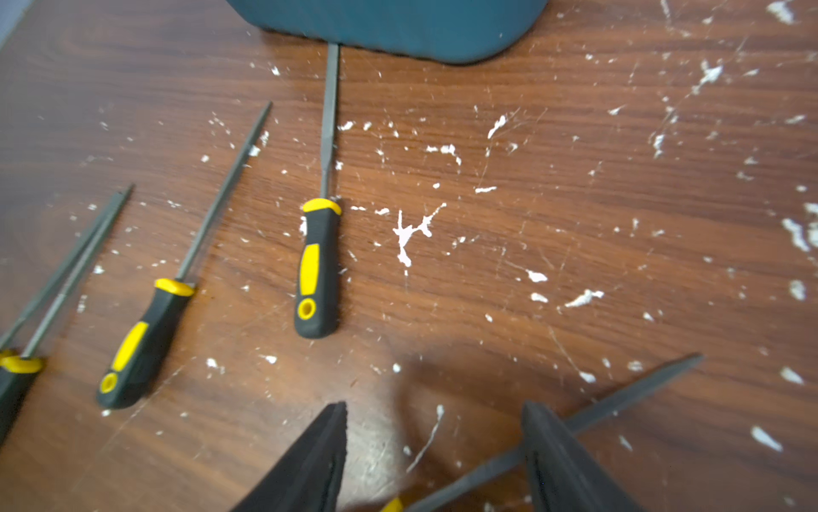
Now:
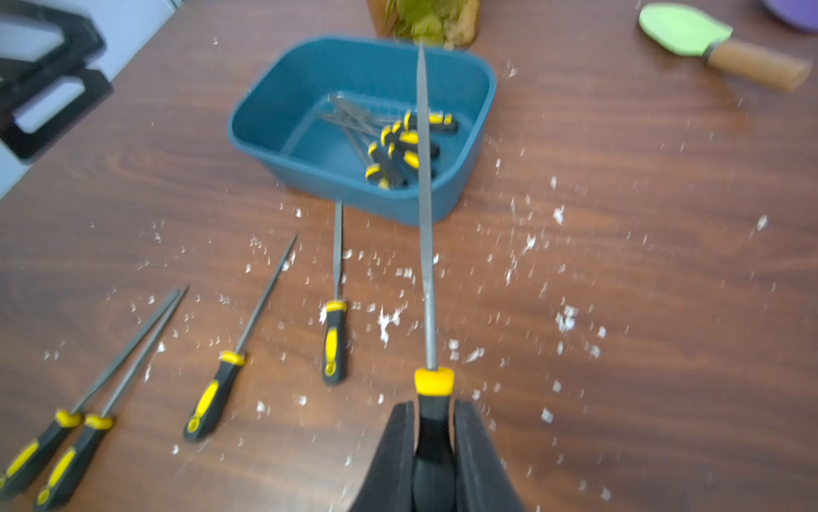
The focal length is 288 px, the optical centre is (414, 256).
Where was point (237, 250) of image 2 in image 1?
[192, 132]
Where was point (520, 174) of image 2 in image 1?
out of view
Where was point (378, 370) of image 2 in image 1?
[394, 314]
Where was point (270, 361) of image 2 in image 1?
[229, 291]
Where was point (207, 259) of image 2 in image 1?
[157, 148]
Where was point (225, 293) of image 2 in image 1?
[175, 193]
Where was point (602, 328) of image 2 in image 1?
out of view
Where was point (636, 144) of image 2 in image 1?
out of view
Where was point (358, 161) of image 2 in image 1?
out of view
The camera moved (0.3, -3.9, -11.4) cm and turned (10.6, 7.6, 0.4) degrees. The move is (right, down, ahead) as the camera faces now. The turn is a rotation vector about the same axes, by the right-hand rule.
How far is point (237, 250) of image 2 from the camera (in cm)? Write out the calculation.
Match in image 1: (192, 132)
Lens distortion: small
Without the rotation = (192, 132) rotated by (-10.6, -7.6, -0.4) degrees = (141, 182)
Parallax in x = 141 - 237 = -96 px
Pixels from centre = 141 - 414 = -273 px
Depth = (focal length * move right - pixels from centre * move ahead) / parallax = (288 * 0.3 - (-273) * (-11.4)) / (-96) = (86.4 - 3112.2) / (-96) = -3025.8 / (-96) = 31.5 cm
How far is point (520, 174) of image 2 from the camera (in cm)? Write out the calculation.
Match in image 1: out of view, so can't triangulate
Depth by eye ~ 30.1 cm
